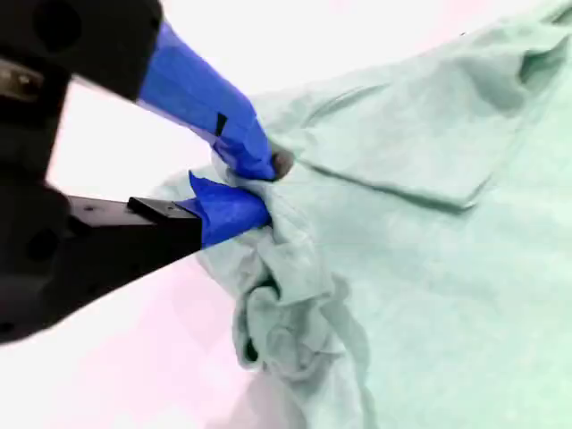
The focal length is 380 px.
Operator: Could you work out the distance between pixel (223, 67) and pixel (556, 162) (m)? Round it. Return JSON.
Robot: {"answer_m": 0.29}
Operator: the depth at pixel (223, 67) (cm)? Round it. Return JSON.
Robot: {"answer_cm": 35}
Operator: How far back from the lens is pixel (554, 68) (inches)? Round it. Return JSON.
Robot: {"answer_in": 6}
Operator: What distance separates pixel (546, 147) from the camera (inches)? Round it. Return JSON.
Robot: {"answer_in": 6}
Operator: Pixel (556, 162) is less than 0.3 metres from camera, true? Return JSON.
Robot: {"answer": true}
